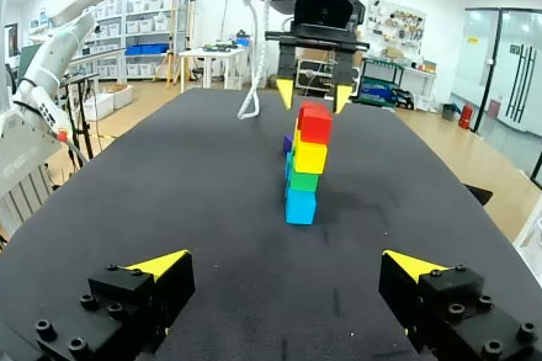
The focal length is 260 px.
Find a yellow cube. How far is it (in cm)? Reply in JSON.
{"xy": [311, 154], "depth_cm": 27.7}
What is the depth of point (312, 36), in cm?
29.9
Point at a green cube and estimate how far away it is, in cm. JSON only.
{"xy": [301, 181], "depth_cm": 28.8}
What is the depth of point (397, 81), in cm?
422.1
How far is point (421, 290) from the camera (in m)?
0.067
